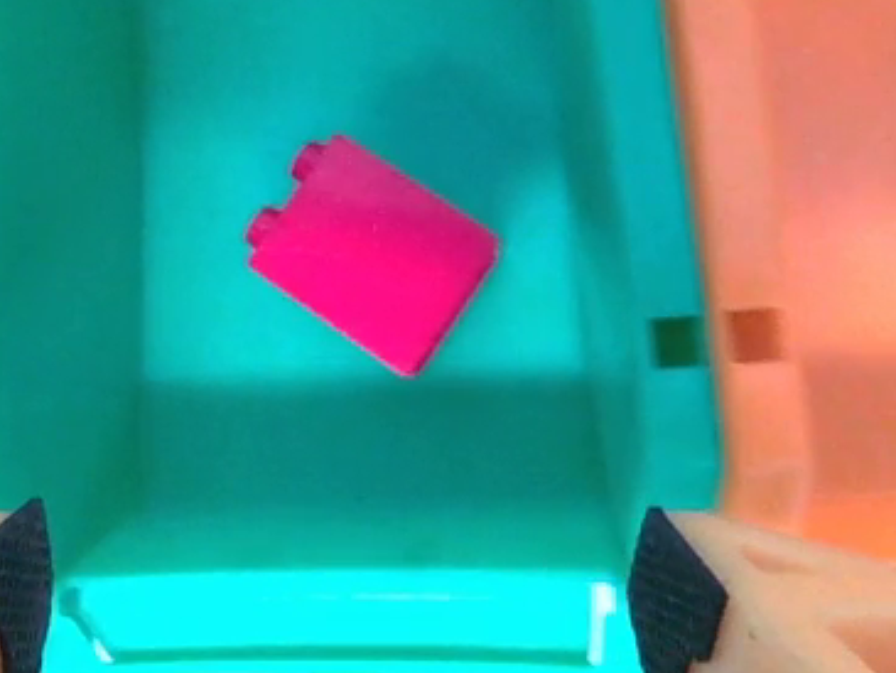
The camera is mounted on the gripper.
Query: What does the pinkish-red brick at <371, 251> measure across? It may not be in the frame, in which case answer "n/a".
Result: 1.5 inches
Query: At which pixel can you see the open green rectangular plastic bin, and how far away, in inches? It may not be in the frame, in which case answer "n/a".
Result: <38, 136>, 7.2 inches
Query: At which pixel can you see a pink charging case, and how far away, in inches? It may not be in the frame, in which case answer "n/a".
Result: n/a
